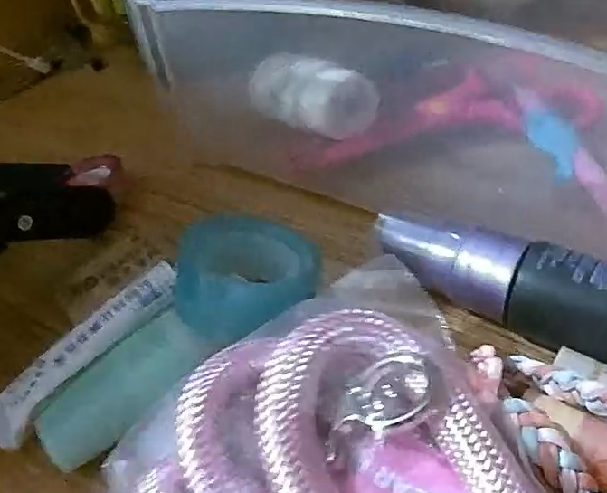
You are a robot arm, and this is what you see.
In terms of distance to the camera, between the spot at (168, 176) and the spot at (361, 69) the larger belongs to the spot at (168, 176).
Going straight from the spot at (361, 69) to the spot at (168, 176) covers 110 mm.
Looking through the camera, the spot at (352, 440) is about 98 mm away.
